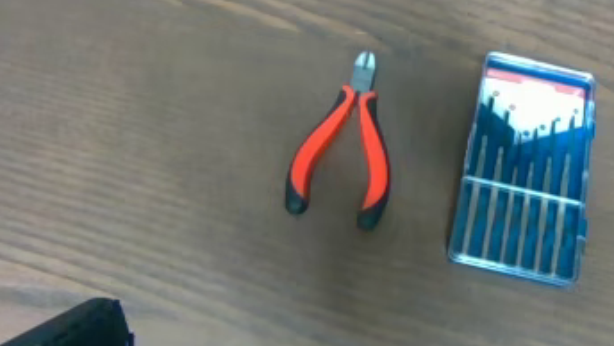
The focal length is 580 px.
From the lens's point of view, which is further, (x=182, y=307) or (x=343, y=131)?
(x=343, y=131)

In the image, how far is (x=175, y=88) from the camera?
1.192 feet

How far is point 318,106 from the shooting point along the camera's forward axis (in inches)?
13.85

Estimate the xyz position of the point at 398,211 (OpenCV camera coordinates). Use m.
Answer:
(0.052, 0.021, 0.324)

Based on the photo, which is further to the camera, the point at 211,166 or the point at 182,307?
the point at 211,166

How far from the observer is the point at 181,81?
0.365 meters

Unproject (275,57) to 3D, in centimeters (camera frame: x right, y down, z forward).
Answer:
(-1.8, -7.2, 36.6)

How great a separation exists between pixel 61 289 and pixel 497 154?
0.241m

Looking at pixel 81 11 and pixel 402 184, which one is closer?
pixel 402 184

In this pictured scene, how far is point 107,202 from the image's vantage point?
341 mm

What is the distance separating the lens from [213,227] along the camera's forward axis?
331 mm

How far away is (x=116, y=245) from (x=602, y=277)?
0.860ft

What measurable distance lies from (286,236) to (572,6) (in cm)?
24.3

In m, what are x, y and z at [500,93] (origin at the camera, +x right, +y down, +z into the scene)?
(0.117, -0.048, 0.337)

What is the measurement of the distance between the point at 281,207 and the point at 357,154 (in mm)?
53

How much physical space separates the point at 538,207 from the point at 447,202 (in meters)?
0.051

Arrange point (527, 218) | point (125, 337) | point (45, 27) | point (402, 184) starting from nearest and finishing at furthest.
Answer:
point (125, 337)
point (527, 218)
point (402, 184)
point (45, 27)

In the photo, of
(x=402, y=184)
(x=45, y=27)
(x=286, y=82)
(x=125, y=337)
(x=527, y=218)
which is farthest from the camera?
(x=45, y=27)

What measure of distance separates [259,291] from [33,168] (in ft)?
0.477

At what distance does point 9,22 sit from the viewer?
0.390 metres

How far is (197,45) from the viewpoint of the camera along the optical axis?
0.373 meters

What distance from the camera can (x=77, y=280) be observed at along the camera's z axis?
1.073ft

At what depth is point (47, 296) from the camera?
326mm
